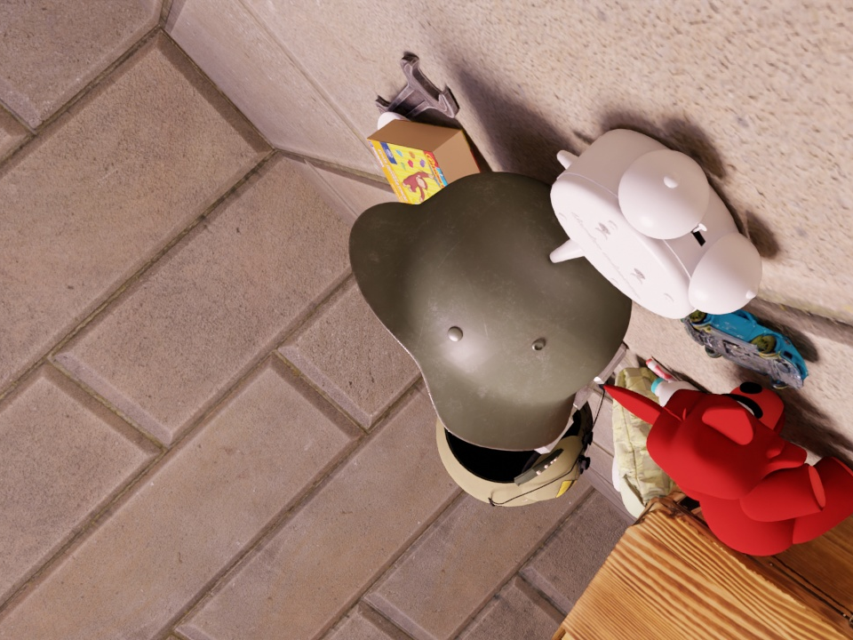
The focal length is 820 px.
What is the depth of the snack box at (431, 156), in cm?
85.2
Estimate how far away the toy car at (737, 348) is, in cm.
59.7
